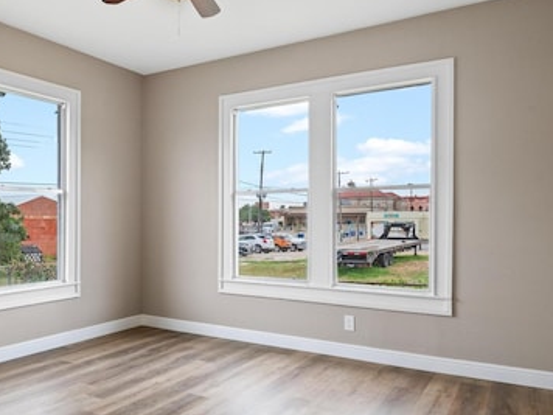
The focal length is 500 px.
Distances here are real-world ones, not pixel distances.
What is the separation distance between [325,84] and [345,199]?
1.06 metres

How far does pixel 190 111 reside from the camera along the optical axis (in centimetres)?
533

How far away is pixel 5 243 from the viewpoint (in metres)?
4.03

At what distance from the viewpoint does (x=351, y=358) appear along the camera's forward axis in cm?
445

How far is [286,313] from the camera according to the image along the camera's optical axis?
15.7 feet

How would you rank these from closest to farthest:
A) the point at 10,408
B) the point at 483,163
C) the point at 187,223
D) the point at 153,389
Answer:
the point at 10,408 < the point at 153,389 < the point at 483,163 < the point at 187,223

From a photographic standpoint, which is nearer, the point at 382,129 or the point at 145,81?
the point at 382,129

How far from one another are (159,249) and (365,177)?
94.1 inches

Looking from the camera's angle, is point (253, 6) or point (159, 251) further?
point (159, 251)

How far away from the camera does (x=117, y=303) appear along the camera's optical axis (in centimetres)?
516

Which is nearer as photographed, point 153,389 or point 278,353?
point 153,389

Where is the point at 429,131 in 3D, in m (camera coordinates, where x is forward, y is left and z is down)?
(4.31, -1.22, -0.62)

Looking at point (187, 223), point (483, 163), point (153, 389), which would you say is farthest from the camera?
point (187, 223)

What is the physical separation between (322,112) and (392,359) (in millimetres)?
2251

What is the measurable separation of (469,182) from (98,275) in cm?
353

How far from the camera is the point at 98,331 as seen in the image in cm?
488

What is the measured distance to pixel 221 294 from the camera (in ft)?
16.7

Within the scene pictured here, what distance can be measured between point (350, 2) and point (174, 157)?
242cm

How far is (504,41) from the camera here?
403cm

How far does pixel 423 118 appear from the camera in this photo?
4.35m

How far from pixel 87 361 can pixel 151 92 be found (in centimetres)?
305

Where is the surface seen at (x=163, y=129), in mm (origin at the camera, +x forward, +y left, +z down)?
(5458, 1273, -868)

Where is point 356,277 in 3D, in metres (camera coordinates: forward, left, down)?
(4.56, -0.69, 0.63)
